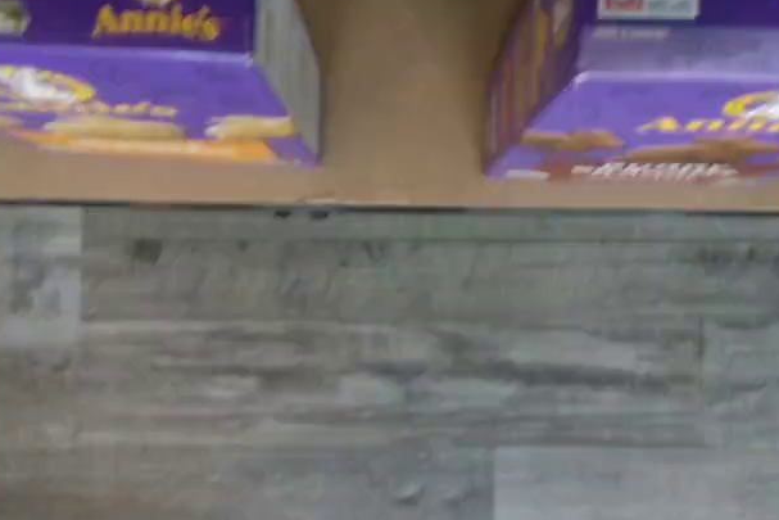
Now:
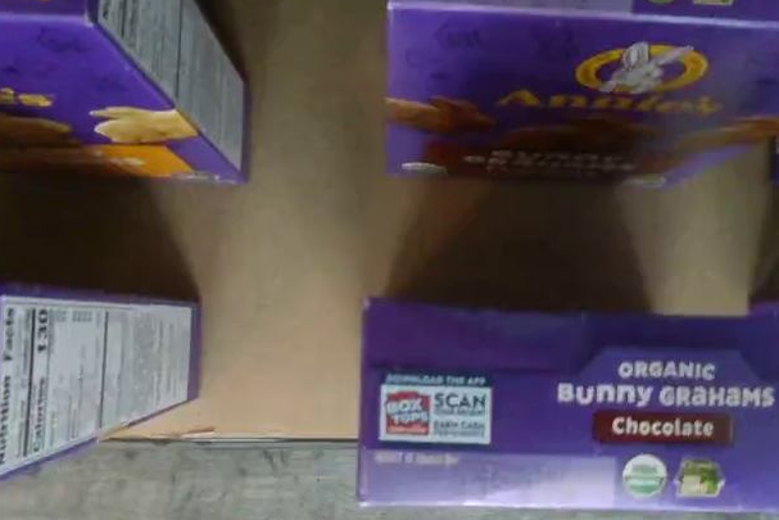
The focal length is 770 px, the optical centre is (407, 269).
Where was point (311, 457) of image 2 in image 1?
[408, 252]
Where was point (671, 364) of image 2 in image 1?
out of view
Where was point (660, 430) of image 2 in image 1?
out of view
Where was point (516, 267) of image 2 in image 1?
hidden
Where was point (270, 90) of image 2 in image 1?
out of view
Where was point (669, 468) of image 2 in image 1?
out of view
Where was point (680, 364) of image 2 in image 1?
out of view
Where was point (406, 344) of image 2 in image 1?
out of view
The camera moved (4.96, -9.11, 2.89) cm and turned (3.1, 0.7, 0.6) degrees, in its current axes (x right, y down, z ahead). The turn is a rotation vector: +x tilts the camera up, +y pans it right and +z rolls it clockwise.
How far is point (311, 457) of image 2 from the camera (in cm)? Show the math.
Match in image 1: (408, 252)
Lens distortion: small
Without the rotation = (408, 252) rotated by (-3.1, -0.7, -0.6) degrees = (399, 294)
Disparity in y = 294 - 457 = -163 px
Pixels from centre = 294 - 269 = 25 px
Depth = (focal length × move down - pixels from centre × move ahead) / disparity = (770 × (-9.11) - 25 × 2.89) / (-163) = (-7014.7 - 72.25) / (-163) = -7086.95 / (-163) = 43.5 cm
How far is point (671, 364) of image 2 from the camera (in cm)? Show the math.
Match in image 1: out of view, so can't triangulate
Depth by eye ≈ 17.0 cm
